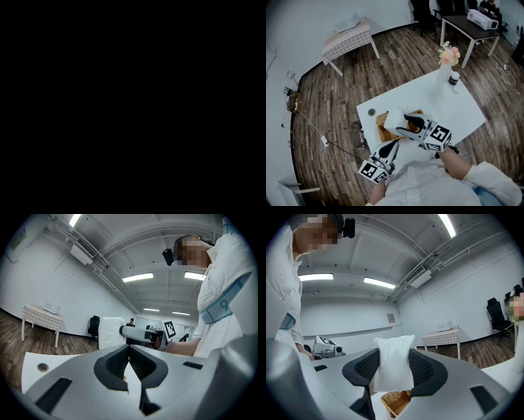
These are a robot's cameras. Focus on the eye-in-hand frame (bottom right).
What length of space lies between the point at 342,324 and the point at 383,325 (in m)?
1.96

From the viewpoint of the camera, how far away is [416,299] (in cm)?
309.2

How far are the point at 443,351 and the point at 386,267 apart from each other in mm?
3670

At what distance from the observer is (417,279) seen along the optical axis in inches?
87.96

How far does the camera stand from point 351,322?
7.939ft

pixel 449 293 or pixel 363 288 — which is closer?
pixel 449 293

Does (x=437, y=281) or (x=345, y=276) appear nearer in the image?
(x=345, y=276)

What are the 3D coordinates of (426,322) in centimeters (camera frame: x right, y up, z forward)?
(143.6, -24.8, 274.0)

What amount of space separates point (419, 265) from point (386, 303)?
2683 millimetres

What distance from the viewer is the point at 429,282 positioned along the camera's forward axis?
246.7cm

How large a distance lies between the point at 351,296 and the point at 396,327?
2.97m

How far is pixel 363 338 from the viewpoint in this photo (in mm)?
2585

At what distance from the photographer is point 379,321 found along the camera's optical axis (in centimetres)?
323.5

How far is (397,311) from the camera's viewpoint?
4173mm

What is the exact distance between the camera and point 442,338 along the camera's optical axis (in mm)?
1301

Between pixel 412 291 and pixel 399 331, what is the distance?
8.165ft

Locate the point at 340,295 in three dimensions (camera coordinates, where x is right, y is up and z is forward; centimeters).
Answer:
(-243.6, 98.5, 226.5)

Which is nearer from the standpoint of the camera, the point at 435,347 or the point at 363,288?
the point at 435,347

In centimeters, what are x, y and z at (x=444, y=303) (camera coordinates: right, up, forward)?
(191.5, 52.7, 209.0)

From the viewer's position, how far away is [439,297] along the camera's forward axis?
7.214 feet

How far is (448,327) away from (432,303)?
1.32 m

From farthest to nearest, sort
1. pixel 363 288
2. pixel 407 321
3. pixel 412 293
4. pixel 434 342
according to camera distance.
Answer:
pixel 407 321, pixel 412 293, pixel 363 288, pixel 434 342

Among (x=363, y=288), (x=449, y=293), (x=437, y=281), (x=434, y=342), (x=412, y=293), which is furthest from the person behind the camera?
(x=412, y=293)
